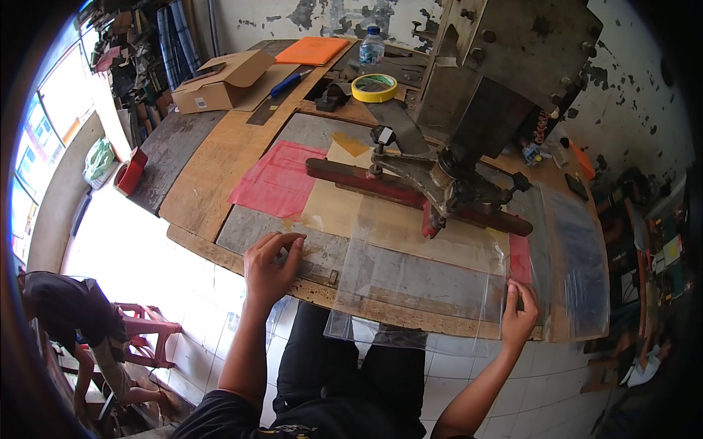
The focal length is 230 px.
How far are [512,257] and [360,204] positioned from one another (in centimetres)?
35.9

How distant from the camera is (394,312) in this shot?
353 mm

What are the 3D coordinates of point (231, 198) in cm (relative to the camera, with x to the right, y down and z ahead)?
(-26.5, -4.1, 41.9)

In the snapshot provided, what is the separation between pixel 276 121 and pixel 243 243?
34.2 cm

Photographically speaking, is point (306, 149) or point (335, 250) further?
point (306, 149)

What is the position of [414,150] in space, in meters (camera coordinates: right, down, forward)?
(0.100, -0.117, 0.372)

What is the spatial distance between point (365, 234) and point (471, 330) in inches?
10.79

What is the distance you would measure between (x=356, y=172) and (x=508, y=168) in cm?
46.2

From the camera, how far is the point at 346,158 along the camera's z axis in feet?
1.572

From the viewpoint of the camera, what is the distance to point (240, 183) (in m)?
0.437

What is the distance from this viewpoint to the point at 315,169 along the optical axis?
0.405 metres

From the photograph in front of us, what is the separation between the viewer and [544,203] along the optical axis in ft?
1.611

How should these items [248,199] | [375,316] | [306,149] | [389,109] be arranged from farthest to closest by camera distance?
[306,149] → [248,199] → [389,109] → [375,316]

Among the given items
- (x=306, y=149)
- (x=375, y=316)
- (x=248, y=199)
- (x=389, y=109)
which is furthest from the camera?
(x=306, y=149)

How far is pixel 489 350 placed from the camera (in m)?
0.285

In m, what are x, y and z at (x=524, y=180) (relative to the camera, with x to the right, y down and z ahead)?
(0.284, -0.064, 0.303)

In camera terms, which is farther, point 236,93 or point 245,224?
point 236,93

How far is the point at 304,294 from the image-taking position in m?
0.356

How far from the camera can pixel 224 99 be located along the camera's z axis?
0.512 meters

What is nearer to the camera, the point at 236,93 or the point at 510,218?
the point at 510,218

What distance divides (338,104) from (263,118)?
0.697ft

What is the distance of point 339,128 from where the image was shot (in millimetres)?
535

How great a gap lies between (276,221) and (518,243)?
0.527 metres
